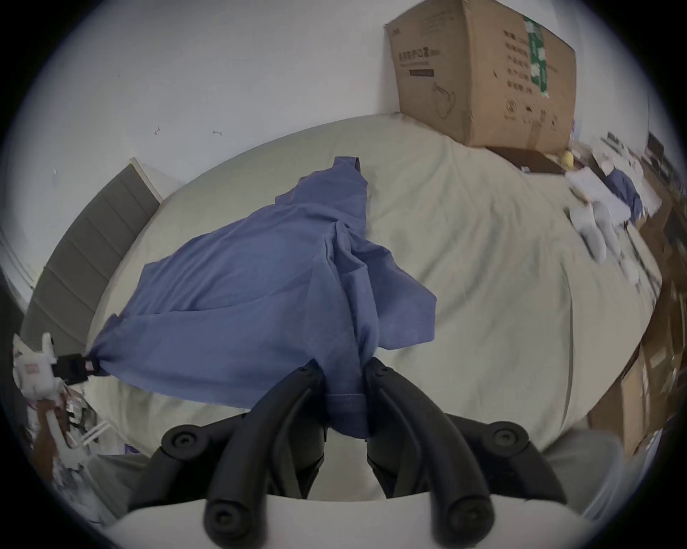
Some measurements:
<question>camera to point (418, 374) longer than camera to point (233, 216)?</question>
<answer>nope</answer>
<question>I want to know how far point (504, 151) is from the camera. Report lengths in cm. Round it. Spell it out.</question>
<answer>thirty-eight centimetres</answer>
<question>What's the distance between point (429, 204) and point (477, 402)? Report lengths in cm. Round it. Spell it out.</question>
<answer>twenty-seven centimetres</answer>
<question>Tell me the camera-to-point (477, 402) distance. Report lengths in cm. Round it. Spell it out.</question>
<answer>thirteen centimetres</answer>
